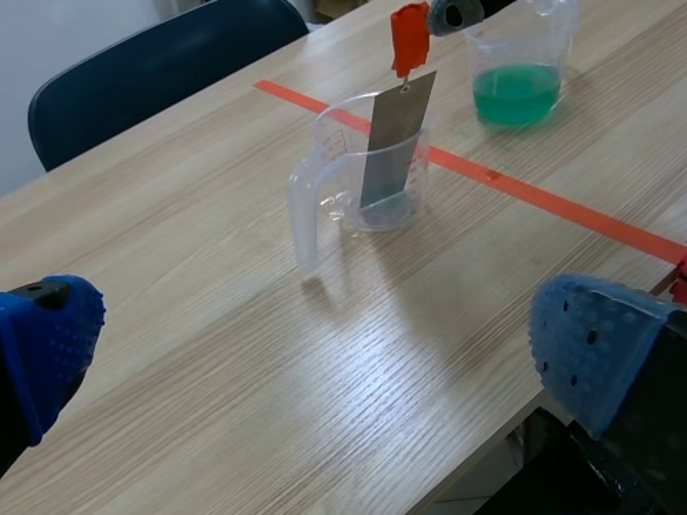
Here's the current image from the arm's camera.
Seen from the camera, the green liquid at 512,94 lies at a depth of 48.2 cm.
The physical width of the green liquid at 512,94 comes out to 7.3 cm.
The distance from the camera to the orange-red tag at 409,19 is 32.2 cm.
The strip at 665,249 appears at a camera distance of 36.0 cm.
